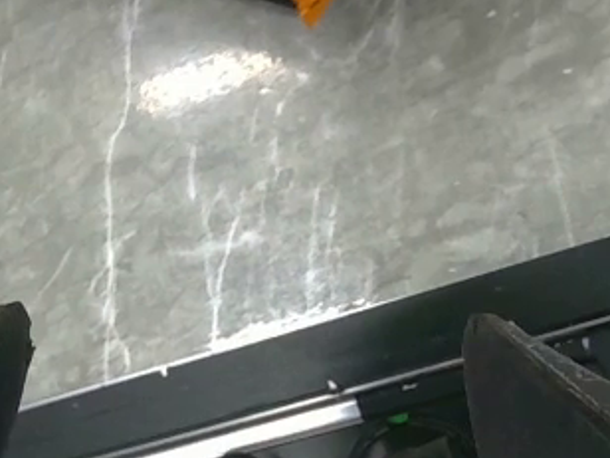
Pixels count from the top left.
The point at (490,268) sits 15.1 inches from the camera.
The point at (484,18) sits 14.5 inches from the camera.
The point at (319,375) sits 15.8 inches from the camera.
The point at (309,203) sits 15.3 inches from the camera.
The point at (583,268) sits 14.9 inches from the camera.
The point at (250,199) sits 15.4 inches from the camera.
